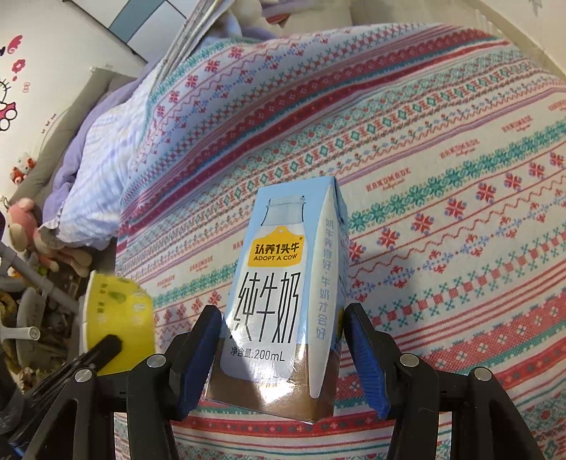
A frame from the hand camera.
What distance separates the spot at (354, 400) from the camera?
14.8 centimetres
distance from camera to the spot at (438, 241)?
16.6 centimetres
Tell me how far it is between the milk carton near (283, 268) and the spot at (457, 156).
19.5 centimetres
How far is the milk carton near (283, 268) from me, looking through this camera?
10.4 centimetres
What's the camera depth reading for the spot at (93, 141)?
80.7 centimetres
If I'm looking through this camera, how far away is the spot at (457, 156)?
17.5 centimetres
